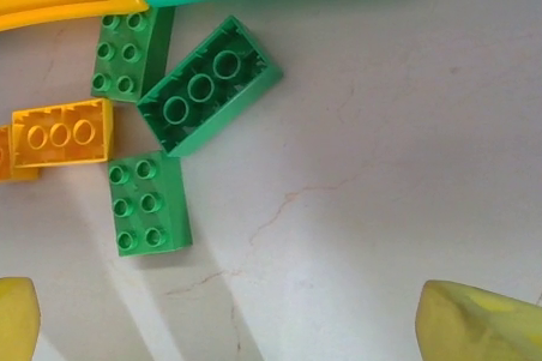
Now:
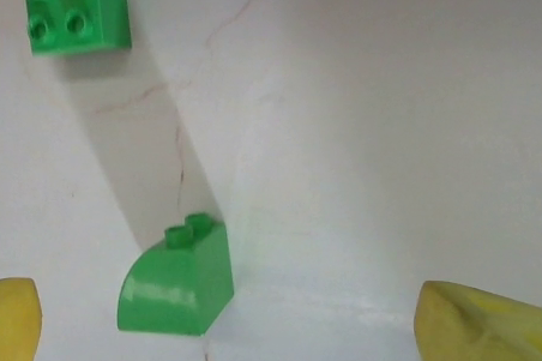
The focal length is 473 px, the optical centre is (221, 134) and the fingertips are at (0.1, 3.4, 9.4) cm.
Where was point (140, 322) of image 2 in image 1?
out of view
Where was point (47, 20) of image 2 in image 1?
[130, 233]
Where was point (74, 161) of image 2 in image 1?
[151, 334]
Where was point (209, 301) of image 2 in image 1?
out of view
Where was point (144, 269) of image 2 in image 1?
out of view
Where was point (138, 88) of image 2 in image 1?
[199, 275]
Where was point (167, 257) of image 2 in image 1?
out of view
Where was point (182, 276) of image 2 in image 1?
out of view
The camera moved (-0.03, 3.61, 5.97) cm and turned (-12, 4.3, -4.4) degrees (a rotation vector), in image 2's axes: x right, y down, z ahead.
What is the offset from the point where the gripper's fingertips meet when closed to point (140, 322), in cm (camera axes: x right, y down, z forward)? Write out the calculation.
Match in image 1: out of view, so can't triangulate
Depth by eye: about 15.5 cm
Right of the camera = (x - centre x) * depth / focal length = (140 - 221) * 15.5 / 473 = -2.7 cm
Down from the camera = (y - centre y) * depth / focal length = (322 - 134) * 15.5 / 473 = 6.2 cm
Offset = (right, down, depth) - fingertips = (-2.7, 6.2, 15.5) - (0.1, 3.4, 9.4) = (-2.8, 2.8, 6.1) cm
Would the fingertips close on that exact spot? no
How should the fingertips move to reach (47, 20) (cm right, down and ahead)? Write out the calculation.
Match in image 1: (130, 233)
Lens distortion: small
With the camera's turn undone = (130, 233) rotated by (12, -4.3, 4.4) degrees = (91, 125)
Parallax in y = 125 - 20 = 105 px
Pixels from centre = 125 - 134 = -9 px
Depth = (focal length * move down - pixels from centre * move ahead) / parallax = (473 * 3.61 - (-9) * 5.97) / 105 = (1707.53 - (-53.73)) / 105 = 1761.26 / 105 = 16.8 cm
Right of the camera = (x - centre x) * depth / focal length = (47 - 221) * 16.8 / 473 = -6.2 cm
Down from the camera = (y - centre y) * depth / focal length = (20 - 134) * 16.8 / 473 = -4.0 cm
Offset = (right, down, depth) - fingertips = (-6.2, -4.0, 16.8) - (0.1, 3.4, 9.4) = (-6.3, -7.4, 7.4) cm
Would the fingertips close on that exact spot? no
